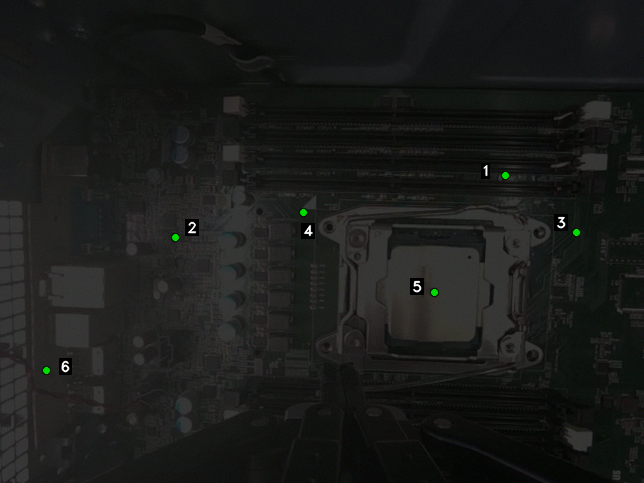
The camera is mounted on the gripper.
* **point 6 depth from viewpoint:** 6.5 inches.
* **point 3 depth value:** 7.0 inches.
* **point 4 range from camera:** 7.3 inches.
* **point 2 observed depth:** 7.5 inches.
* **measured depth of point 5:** 6.9 inches.
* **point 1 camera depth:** 7.0 inches.
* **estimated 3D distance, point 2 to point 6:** 3.0 inches.
